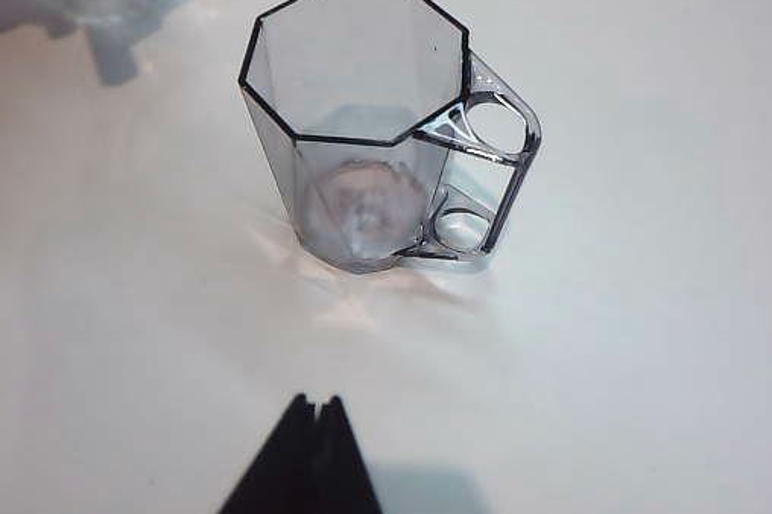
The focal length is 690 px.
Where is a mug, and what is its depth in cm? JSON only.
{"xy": [362, 79], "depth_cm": 28.7}
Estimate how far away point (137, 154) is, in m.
0.334
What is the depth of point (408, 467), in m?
0.251
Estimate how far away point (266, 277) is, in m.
0.296
